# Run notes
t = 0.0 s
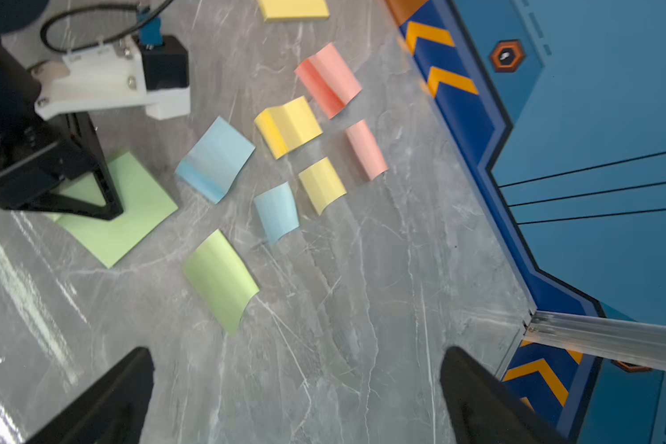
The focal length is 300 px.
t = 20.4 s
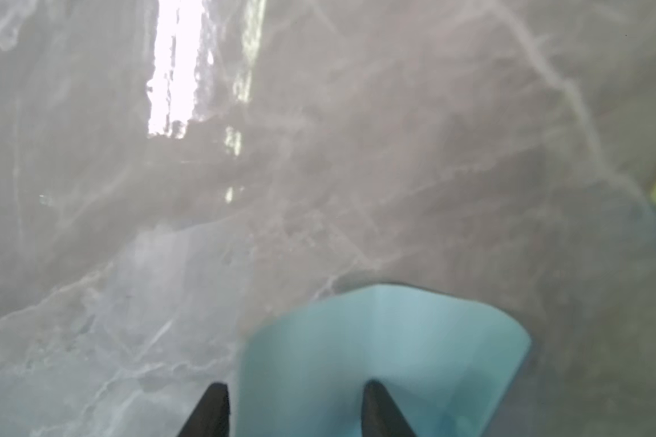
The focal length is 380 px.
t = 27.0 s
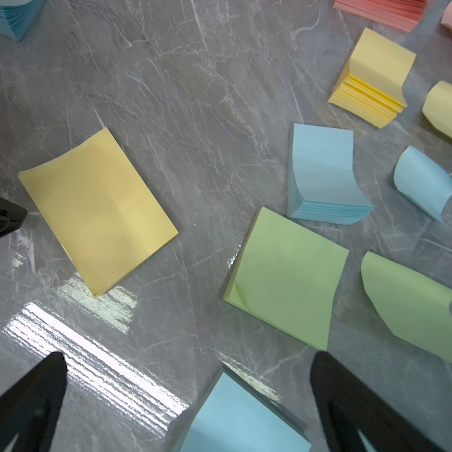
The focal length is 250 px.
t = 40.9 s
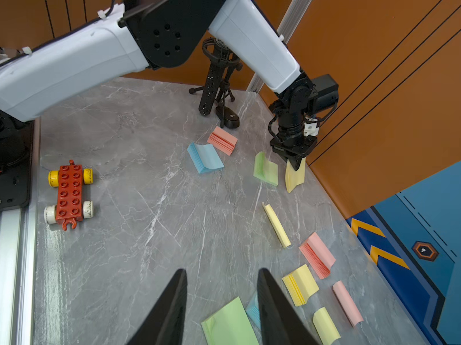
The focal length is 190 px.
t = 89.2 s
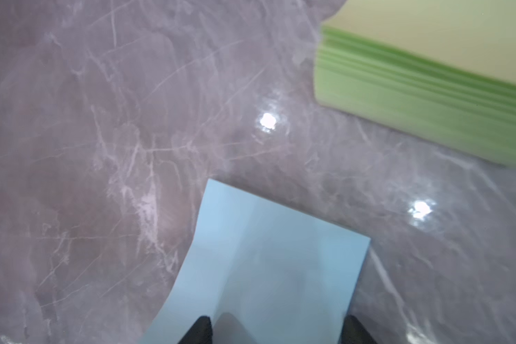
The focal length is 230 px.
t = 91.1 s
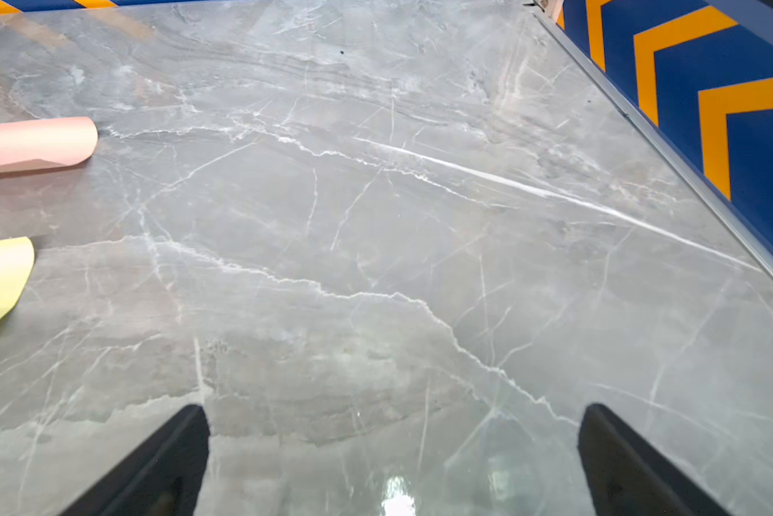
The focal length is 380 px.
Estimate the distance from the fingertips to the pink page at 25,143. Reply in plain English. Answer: 25.8cm.
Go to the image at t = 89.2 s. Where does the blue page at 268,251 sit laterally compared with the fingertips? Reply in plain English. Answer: 0.5cm to the left, approximately.
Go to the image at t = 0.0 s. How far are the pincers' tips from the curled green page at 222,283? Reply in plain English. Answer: 23.0cm away.
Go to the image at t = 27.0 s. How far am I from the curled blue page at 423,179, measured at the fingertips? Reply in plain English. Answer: Approximately 25.1cm.
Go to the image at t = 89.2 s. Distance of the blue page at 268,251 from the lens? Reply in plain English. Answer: That's 10.6cm.
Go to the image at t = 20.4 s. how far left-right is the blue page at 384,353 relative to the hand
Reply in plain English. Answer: Roughly 2.1cm to the right for the blue page at 384,353.
